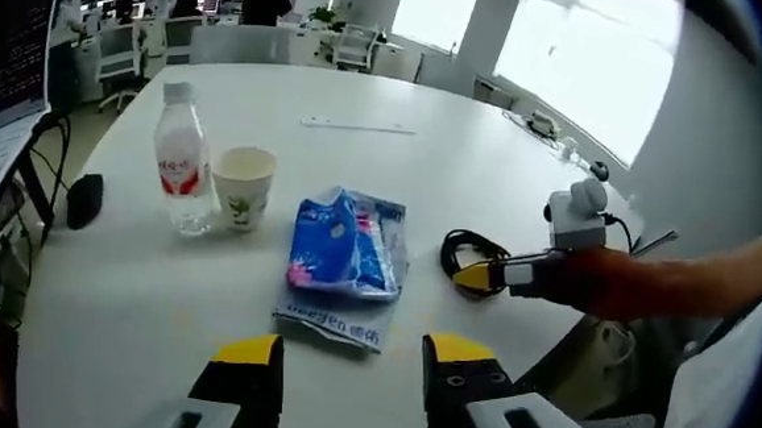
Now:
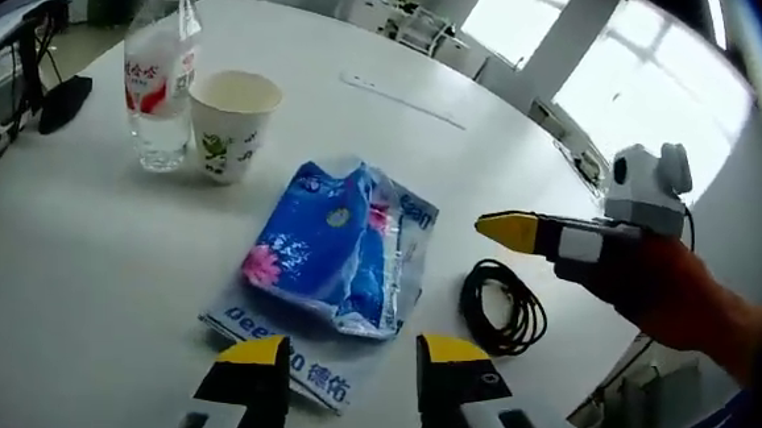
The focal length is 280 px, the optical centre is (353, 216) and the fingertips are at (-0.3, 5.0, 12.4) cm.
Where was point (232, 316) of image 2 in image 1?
[292, 308]
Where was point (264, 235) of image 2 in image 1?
[292, 255]
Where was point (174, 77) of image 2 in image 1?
[201, 164]
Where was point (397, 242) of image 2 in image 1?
[382, 237]
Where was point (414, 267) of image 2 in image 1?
[399, 250]
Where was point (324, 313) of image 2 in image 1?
[348, 287]
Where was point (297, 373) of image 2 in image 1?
[343, 331]
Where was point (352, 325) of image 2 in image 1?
[368, 291]
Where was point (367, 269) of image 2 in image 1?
[366, 259]
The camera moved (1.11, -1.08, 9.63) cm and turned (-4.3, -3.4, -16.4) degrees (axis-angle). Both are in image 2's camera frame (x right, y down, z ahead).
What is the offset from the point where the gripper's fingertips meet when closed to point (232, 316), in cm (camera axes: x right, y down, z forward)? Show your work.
Same point in image 1: (292, 308)
Lens distortion: too large to triangulate
Depth: about 14.4 cm
Right of the camera: about -7.0 cm
Down from the camera: about 5.8 cm
From the fingertips = (right, down, depth) - fingertips = (-7.0, 5.8, 14.4) - (-0.3, 5.0, 12.4) = (-6.7, 0.8, 2.0) cm
Would closing now pinch that exact spot? no
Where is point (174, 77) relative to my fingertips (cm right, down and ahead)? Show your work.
Same point in image 1: (201, 164)
Lens distortion: too large to triangulate
Depth: about 14.2 cm
Right of the camera: about -12.0 cm
Down from the camera: about -9.4 cm
From the fingertips = (right, down, depth) - fingertips = (-12.0, -9.4, 14.2) - (-0.3, 5.0, 12.4) = (-11.7, -14.4, 1.8) cm
Would closing now pinch that exact spot? no
